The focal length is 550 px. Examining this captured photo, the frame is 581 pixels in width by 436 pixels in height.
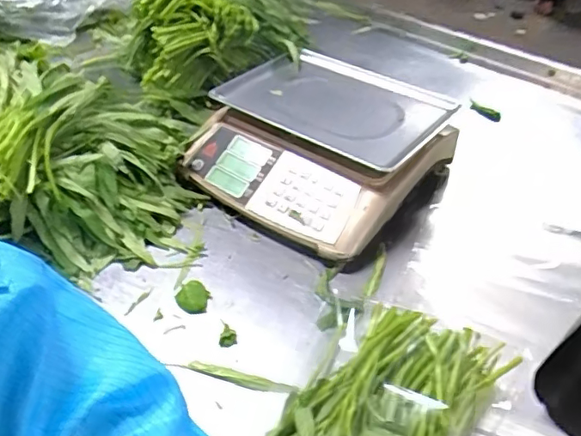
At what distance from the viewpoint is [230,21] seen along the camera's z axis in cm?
99.8

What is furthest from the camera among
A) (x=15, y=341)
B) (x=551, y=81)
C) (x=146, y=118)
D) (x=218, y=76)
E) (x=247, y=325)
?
(x=551, y=81)

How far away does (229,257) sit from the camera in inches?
30.29

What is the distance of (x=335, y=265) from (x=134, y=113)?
0.40 metres

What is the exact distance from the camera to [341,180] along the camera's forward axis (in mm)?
778

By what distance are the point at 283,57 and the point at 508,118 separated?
1.556 feet

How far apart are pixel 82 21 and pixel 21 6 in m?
0.14

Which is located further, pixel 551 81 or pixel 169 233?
pixel 551 81

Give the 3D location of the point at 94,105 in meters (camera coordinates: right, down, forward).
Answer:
(-0.308, -0.177, 0.862)

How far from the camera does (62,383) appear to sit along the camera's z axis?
0.32m

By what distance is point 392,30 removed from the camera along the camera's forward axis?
1.36 m

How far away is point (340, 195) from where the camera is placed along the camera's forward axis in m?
0.77

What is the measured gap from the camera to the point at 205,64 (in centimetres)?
106.5

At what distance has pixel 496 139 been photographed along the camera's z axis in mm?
1107

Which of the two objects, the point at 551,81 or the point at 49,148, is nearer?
the point at 49,148

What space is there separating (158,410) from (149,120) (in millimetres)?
622

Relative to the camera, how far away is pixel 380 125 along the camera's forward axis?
862mm

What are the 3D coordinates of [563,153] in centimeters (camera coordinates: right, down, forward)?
(50.4, -12.0, 101.8)

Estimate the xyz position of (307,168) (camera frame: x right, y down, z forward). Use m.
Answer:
(0.024, -0.072, 0.800)

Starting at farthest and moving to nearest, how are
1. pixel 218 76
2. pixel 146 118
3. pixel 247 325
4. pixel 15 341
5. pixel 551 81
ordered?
pixel 551 81
pixel 218 76
pixel 146 118
pixel 247 325
pixel 15 341

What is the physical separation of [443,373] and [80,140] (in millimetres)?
578

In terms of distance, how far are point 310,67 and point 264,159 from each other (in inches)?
10.36

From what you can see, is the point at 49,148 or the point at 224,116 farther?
the point at 224,116
